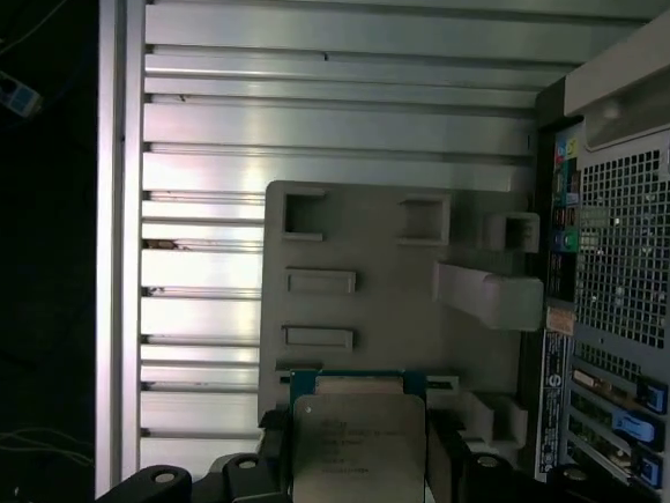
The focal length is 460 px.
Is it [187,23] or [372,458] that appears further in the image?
[187,23]

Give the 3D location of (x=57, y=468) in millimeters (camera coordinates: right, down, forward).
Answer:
(-730, 571, 1180)

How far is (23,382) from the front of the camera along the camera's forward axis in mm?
1165

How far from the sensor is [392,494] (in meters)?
0.143

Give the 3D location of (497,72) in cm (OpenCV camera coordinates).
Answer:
(13.5, -14.9, 37.9)

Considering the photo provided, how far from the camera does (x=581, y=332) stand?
32.2 cm

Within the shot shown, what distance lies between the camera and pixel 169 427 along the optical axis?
38.2 centimetres

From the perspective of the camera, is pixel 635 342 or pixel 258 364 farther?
pixel 258 364

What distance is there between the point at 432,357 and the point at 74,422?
45.42 inches

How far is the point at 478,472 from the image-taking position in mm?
107

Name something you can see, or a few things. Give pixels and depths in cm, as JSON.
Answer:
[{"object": "grey tray", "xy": [355, 246], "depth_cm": 37.4}, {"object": "computer case", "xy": [627, 258], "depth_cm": 27.7}, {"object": "cpu", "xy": [358, 452], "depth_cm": 14.2}, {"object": "slatted aluminium table", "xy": [309, 83], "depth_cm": 37.3}]

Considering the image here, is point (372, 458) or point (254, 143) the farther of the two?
point (254, 143)

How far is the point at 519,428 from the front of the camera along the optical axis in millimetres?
351

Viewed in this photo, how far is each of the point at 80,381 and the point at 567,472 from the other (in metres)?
1.309

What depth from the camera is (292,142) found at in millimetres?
375

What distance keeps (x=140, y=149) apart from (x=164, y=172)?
27 mm

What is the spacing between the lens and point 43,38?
1131mm

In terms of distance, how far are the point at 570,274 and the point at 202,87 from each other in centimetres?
32.2
